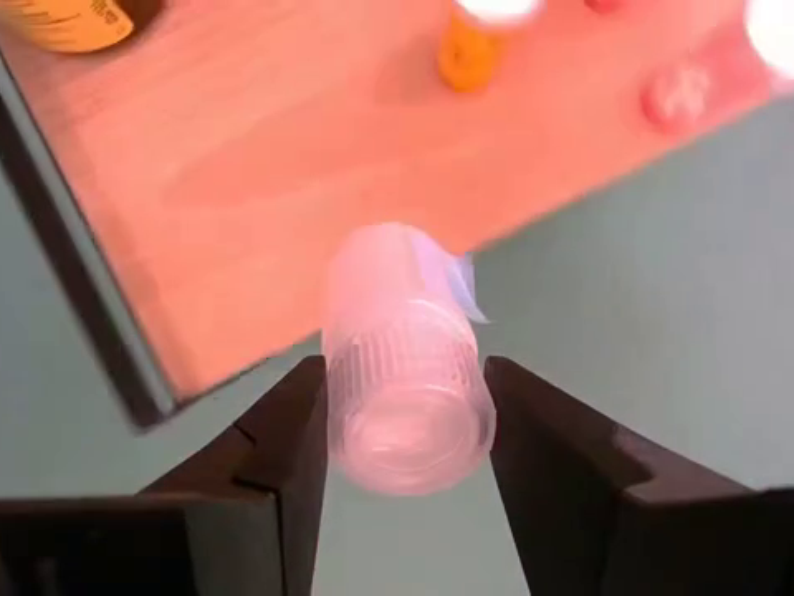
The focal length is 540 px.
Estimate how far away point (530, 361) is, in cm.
34.4
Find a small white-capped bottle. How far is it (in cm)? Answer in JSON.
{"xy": [406, 384], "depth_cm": 9.2}
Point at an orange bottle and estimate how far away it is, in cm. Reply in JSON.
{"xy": [477, 53], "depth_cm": 18.2}
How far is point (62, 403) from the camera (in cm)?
36.0
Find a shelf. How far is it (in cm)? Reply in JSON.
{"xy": [338, 197], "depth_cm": 20.5}
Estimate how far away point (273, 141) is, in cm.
20.7
